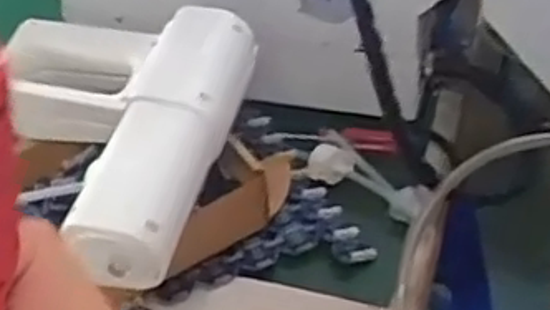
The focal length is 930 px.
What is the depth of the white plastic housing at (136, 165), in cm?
62.5
